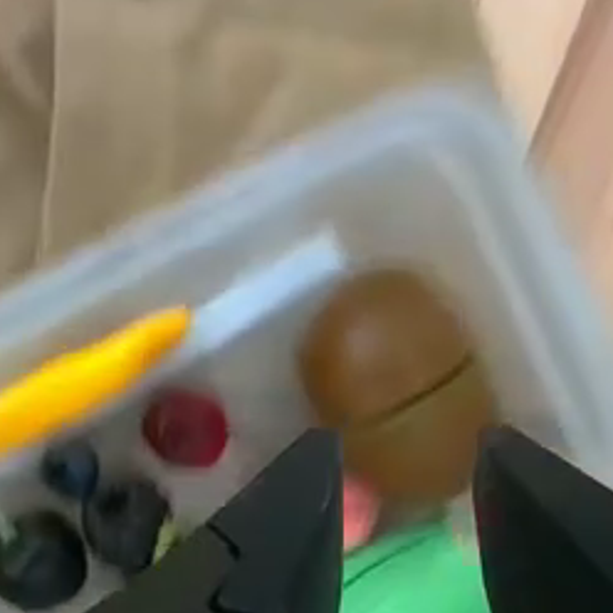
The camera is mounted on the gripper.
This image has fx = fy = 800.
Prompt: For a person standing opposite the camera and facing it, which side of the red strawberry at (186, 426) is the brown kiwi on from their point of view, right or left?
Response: Left

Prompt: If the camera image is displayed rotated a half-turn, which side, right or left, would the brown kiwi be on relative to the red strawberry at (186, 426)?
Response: Left

